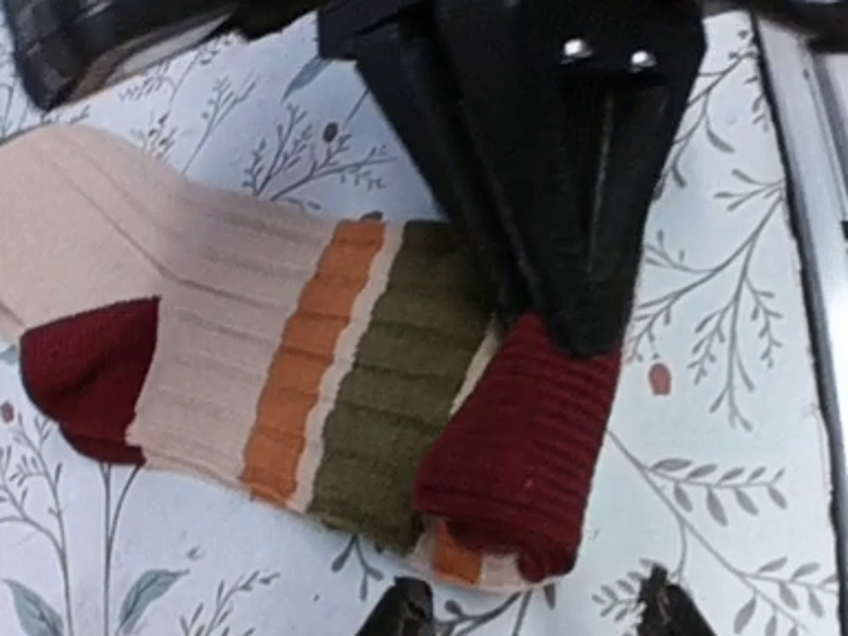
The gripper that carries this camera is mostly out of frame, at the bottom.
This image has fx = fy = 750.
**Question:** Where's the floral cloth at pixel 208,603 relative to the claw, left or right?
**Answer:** Pretty sure it's left.

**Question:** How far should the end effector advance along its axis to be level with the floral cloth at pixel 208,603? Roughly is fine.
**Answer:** 0.04 m from the fingertips.

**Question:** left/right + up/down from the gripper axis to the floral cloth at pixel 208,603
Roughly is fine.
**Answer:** Move the gripper 0.08 m left and 0.07 m down.

